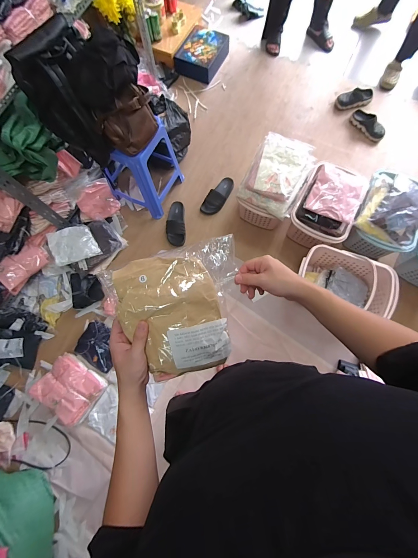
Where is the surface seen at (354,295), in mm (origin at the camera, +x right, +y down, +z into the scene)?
(747, 84, 1327)

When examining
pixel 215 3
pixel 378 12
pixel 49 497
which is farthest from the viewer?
pixel 215 3

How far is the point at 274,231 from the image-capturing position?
1.526 m

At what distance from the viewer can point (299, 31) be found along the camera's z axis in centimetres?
184.5

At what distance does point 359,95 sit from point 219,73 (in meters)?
0.976

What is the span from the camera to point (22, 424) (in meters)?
1.264

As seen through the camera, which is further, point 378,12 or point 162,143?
point 378,12

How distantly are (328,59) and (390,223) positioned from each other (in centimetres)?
148.2

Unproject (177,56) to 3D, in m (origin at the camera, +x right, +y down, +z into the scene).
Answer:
(-0.215, -1.527, 1.770)

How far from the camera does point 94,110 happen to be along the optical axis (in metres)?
1.023

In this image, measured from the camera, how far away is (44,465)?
4.105ft

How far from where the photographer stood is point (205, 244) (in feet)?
1.377

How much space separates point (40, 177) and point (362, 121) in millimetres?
1903

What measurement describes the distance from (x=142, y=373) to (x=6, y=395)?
135.5 cm

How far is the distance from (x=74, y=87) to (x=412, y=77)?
2211 millimetres

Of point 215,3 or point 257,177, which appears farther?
point 215,3

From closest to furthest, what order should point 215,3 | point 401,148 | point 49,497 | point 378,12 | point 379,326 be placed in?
point 379,326, point 49,497, point 401,148, point 378,12, point 215,3

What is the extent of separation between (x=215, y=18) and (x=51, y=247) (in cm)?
212.8

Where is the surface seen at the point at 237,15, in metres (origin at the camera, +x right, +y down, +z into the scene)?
(0.218, -2.005, 1.968)

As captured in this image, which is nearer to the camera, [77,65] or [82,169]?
[77,65]

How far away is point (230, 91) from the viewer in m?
1.828

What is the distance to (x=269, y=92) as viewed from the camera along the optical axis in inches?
70.83

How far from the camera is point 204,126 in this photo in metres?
1.730
